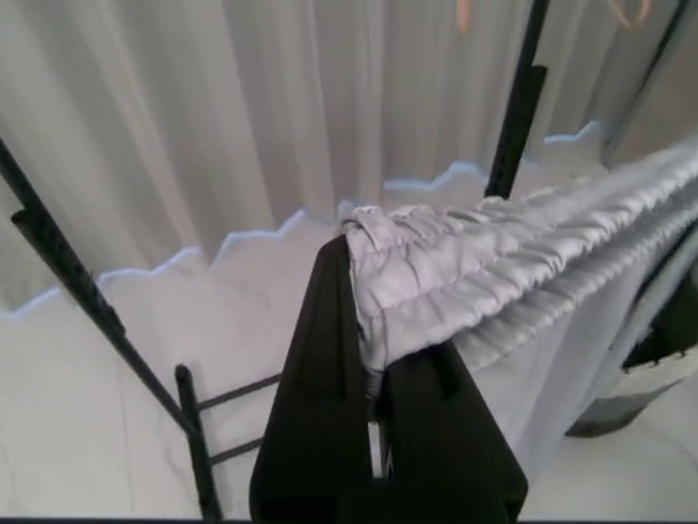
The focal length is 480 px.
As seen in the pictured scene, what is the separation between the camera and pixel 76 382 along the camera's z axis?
46.92 inches

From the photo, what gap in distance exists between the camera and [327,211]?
1518 mm

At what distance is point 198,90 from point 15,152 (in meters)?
0.46

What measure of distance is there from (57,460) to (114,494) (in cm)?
17.9

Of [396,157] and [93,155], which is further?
[396,157]

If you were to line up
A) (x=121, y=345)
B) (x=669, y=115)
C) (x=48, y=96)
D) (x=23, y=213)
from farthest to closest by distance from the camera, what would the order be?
(x=669, y=115) → (x=48, y=96) → (x=121, y=345) → (x=23, y=213)

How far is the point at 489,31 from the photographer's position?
4.415ft

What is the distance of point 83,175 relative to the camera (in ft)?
3.87

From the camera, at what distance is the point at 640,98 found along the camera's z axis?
154.7 cm

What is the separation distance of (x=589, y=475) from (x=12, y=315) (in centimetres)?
158.5

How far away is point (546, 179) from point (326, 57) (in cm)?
90.6

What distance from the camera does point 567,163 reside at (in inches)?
68.18

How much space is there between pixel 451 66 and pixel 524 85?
2.330 feet

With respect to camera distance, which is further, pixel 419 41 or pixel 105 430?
pixel 419 41

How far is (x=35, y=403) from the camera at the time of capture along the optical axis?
1153 millimetres

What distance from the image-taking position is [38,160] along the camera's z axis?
1.11 m

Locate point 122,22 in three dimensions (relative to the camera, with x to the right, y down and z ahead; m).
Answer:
(-0.484, -0.513, 0.969)

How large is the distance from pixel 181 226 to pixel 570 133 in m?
1.44

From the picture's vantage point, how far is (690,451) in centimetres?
107.1

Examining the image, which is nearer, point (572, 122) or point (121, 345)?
point (121, 345)

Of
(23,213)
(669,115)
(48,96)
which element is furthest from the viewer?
(669,115)

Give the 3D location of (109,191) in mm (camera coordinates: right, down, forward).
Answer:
(-650, -192, 1233)

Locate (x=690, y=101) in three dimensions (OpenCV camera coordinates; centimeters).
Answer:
(99.1, -46.9, 143.0)
